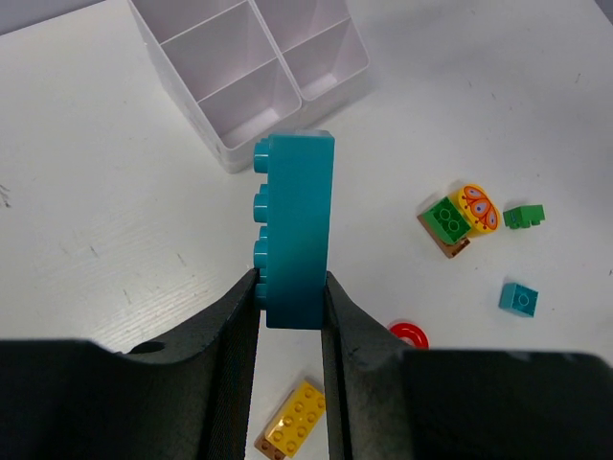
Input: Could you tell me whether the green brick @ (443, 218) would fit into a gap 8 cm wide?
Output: yep
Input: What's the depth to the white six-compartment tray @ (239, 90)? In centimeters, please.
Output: 36.9 cm.
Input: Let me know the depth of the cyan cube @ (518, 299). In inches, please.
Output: Its depth is about 17.0 in.
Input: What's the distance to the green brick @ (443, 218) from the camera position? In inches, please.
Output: Roughly 17.1 in from the viewpoint.
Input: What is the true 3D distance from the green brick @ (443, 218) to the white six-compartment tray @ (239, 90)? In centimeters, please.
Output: My estimate is 26.5 cm.
